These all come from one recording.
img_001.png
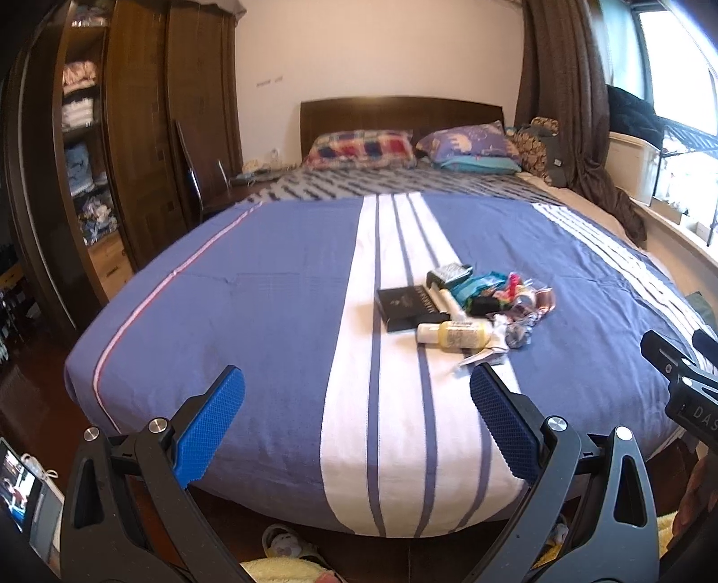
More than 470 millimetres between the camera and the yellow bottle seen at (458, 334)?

Nope.

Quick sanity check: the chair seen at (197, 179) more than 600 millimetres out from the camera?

Yep.

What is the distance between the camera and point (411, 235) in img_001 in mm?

601

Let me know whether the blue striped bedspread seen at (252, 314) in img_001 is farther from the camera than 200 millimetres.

Yep.

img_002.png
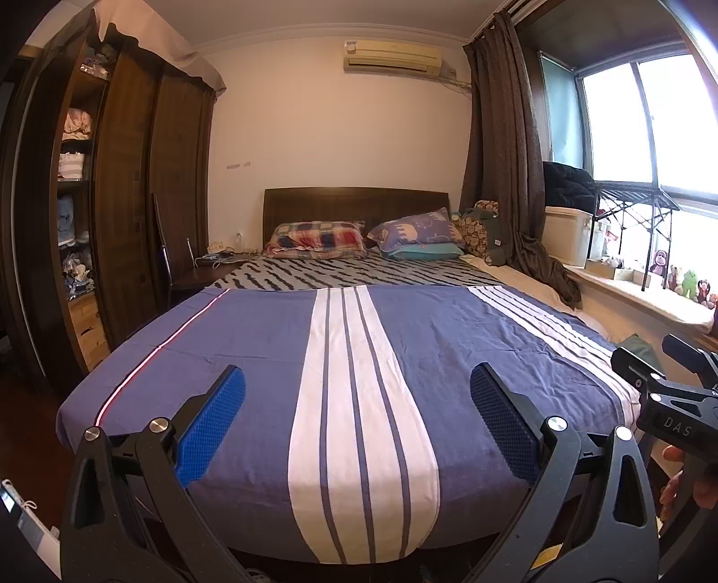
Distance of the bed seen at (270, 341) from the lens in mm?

653

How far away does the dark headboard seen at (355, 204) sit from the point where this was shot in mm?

2024

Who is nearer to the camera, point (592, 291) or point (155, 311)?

point (592, 291)

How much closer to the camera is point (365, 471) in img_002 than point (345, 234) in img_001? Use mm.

322

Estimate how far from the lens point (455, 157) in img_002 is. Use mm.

2009

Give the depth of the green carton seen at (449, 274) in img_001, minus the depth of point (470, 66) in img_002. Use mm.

-1200

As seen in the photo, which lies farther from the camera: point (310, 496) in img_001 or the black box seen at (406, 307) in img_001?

black box seen at (406, 307) in img_001

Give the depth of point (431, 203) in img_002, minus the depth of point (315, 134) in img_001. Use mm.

358

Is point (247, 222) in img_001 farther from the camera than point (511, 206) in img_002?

Nope.

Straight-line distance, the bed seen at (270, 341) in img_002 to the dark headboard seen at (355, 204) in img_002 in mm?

1584

